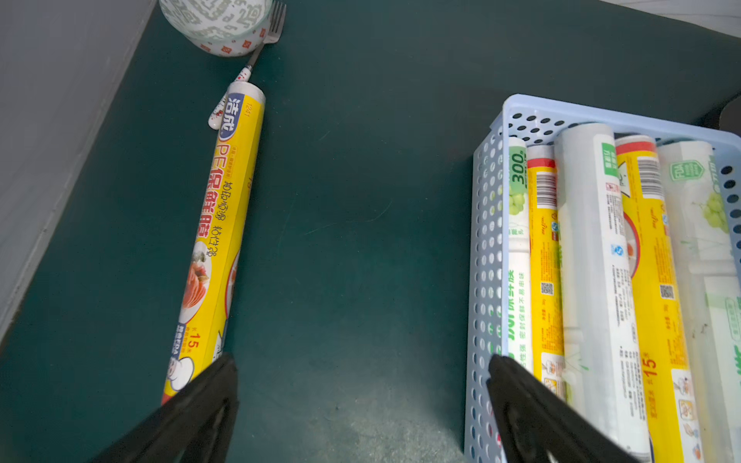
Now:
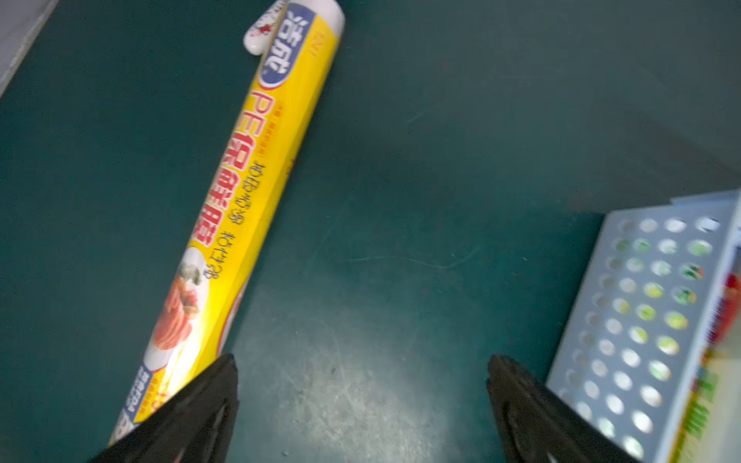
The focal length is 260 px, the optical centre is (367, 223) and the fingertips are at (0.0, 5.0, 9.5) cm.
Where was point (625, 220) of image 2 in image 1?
[479, 151]
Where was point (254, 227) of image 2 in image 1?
[234, 220]
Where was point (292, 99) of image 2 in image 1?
[240, 142]
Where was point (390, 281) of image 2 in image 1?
[336, 239]
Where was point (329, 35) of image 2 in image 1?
[255, 103]
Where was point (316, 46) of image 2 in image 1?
[248, 110]
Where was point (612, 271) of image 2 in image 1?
[479, 184]
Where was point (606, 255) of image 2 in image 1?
[476, 176]
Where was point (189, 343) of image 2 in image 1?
[206, 300]
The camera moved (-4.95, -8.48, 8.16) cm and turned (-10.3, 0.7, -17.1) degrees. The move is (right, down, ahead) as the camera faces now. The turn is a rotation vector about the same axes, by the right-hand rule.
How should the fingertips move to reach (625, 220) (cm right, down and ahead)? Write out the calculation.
In image 1: (479, 151)
Lens distortion: small
Without the rotation = (479, 151) rotated by (10.3, -0.7, 17.1) degrees = (506, 138)
Shift in x = 506 − 625 = -119 px
Pixels from centre = 506 − 367 = 139 px
Depth = (focal length × move right − pixels from centre × move ahead) ÷ shift = (260 × (-4.95) − 139 × 8.16) ÷ (-119) = (-1287 − 1134.24) ÷ (-119) = -2421.24 ÷ (-119) = 20.3 cm
Right of the camera ≈ 20.3 cm
Down from the camera ≈ -0.2 cm
Offset = (right, down, depth) − fingertips = (20.3, -0.2, 20.3) − (0.0, 5.0, 9.5) = (20.3, -5.2, 10.8) cm
Would closing now pinch that exact spot? no
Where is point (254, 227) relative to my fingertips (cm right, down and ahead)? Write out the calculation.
In image 1: (234, 220)
Lens distortion: small
Without the rotation = (234, 220) rotated by (10.3, -0.7, 17.1) degrees = (240, 132)
Shift in y = 132 − 227 = -95 px
Pixels from centre = 132 − 223 = -91 px
Depth = (focal length × move down − pixels from centre × move ahead) ÷ shift = (260 × (-8.48) − (-91) × 8.16) ÷ (-95) = (-2204.8 − (-742.56)) ÷ (-95) = -1462.24 ÷ (-95) = 15.4 cm
Right of the camera = (x − centre x) × depth ÷ focal length = (254 − 367) × 15.4 ÷ 260 = -6.7 cm
Down from the camera = (y − centre y) × depth ÷ focal length = (227 − 223) × 15.4 ÷ 260 = 0.2 cm
Offset = (right, down, depth) − fingertips = (-6.7, 0.2, 15.4) − (0.0, 5.0, 9.5) = (-6.7, -4.8, 5.9) cm
Would closing now pinch that exact spot? no
